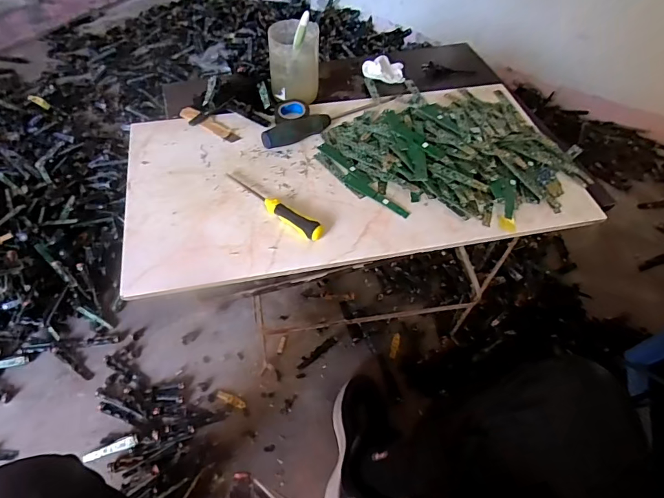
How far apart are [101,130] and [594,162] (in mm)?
1318

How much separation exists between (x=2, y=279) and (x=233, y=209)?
1.910 ft

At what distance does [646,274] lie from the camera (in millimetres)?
953

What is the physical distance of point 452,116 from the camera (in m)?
0.598

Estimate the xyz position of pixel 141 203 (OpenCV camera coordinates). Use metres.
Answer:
(-0.232, -0.056, 0.514)

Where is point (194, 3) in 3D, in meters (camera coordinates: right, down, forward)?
(-0.485, -0.865, 1.492)

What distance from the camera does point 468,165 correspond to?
553 mm

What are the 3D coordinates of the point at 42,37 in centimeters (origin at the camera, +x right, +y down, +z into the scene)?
(-92.7, -67.9, 133.7)

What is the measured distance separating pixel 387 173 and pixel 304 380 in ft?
1.556

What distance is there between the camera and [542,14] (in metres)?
1.109

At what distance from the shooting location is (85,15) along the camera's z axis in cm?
140.9

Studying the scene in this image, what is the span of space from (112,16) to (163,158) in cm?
123.1

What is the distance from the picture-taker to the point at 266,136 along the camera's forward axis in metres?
0.560

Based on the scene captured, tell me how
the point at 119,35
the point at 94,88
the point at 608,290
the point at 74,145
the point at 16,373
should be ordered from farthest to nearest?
1. the point at 119,35
2. the point at 94,88
3. the point at 74,145
4. the point at 608,290
5. the point at 16,373

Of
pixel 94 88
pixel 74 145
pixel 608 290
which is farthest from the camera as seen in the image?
pixel 94 88

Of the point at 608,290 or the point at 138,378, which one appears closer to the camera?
the point at 138,378

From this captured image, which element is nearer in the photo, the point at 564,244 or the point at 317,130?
the point at 317,130

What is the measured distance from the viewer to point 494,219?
540 millimetres

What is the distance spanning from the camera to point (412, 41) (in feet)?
4.437

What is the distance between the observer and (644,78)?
1.033 m

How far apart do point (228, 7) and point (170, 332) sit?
3.818 ft

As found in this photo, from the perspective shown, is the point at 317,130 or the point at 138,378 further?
the point at 138,378

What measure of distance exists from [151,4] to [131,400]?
4.512 feet
